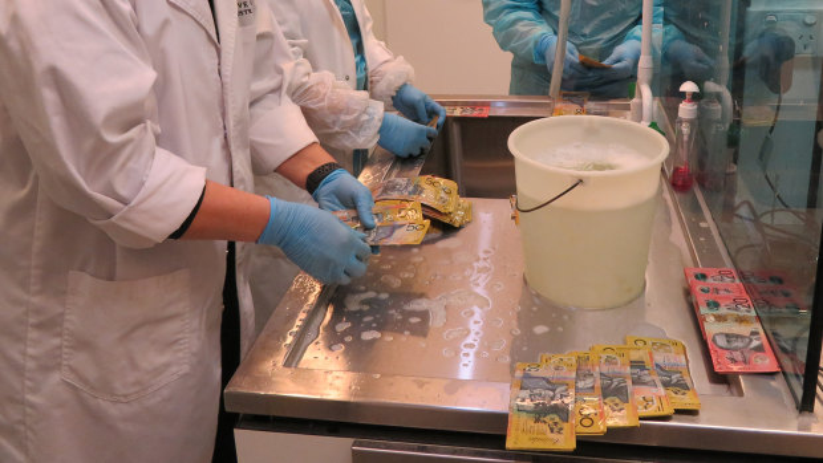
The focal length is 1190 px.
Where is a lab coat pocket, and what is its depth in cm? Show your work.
Location: (126, 334)
Opposite edges: (61, 368), (189, 301)
Apparent span = sqrt((189 - 61)^2 + (368 - 301)^2) = 144 px
Physical span ≈ 21.9 cm
Depth = focal length * physical span / apparent span = 1190 * 21.9 / 144 = 181.0 cm
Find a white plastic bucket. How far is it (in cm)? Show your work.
Location: (590, 212)
Opposite edges: (586, 116), (588, 307)
Apparent span = sqrt((588 - 586)^2 + (307 - 116)^2) = 191 px
Physical span ≈ 27.6 cm
Depth = focal length * physical span / apparent span = 1190 * 27.6 / 191 = 172.0 cm
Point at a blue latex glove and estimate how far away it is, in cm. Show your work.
Location: (316, 242)
Opposite edges: (270, 215), (365, 269)
Apparent span = sqrt((365 - 270)^2 + (269 - 215)^2) = 109 px
Physical span ≈ 16.9 cm
Depth = focal length * physical span / apparent span = 1190 * 16.9 / 109 = 184.5 cm
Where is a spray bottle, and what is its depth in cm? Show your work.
Location: (685, 141)
Opposite edges: (681, 191), (689, 81)
Apparent span = sqrt((689 - 681)^2 + (191 - 81)^2) = 110 px
Physical span ≈ 19.2 cm
Depth = focal length * physical span / apparent span = 1190 * 19.2 / 110 = 207.7 cm
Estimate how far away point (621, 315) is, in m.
1.750
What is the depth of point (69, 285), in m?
1.786
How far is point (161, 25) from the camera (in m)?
1.723
